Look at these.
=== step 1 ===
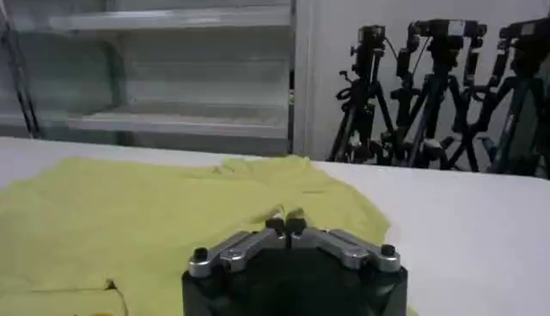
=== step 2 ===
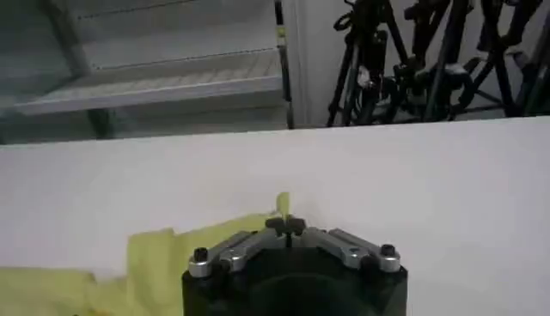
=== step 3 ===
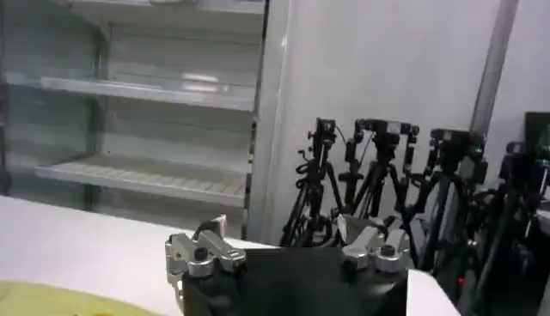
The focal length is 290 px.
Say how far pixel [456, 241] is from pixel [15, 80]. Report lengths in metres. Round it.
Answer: About 1.74 m apart.
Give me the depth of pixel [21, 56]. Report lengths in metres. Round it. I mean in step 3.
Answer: Its depth is about 1.06 m.
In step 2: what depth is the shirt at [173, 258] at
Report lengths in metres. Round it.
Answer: 0.21 m or so.
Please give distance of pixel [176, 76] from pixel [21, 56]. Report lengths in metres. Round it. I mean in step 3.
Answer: I get 0.59 m.
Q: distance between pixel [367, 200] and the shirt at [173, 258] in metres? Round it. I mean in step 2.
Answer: Best guess: 0.16 m.
